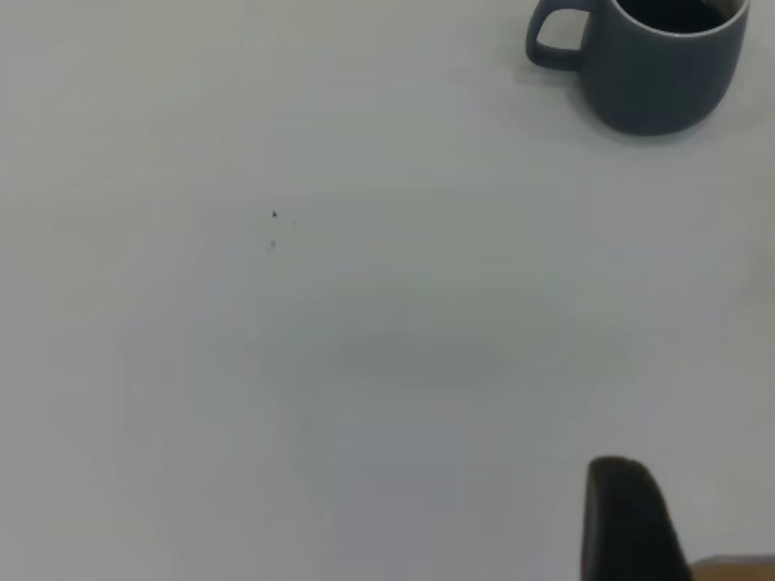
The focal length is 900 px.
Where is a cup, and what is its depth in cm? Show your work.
Location: (655, 60)
Opposite edges: (526, 41), (741, 41)
Span in pixels = 741 - 526 = 215 px
True span ≈ 12.7 cm
Depth = focal length * true span / span in pixels = 900 * 12.7 / 215 = 53.2 cm
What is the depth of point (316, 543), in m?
0.451
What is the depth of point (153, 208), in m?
0.547
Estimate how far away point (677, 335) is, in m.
0.499
